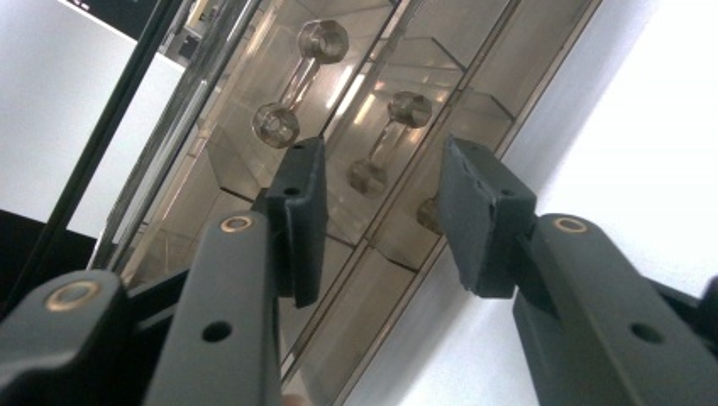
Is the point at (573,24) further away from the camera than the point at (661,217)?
Yes.
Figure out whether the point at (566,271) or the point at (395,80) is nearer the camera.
The point at (566,271).
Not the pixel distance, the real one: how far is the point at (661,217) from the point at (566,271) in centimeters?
5.9cm.
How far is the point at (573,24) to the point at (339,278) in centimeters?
12.8cm.
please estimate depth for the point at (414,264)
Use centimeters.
14.5cm.
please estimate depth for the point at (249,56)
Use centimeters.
9.2cm.
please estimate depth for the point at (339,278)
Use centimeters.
13.3cm.
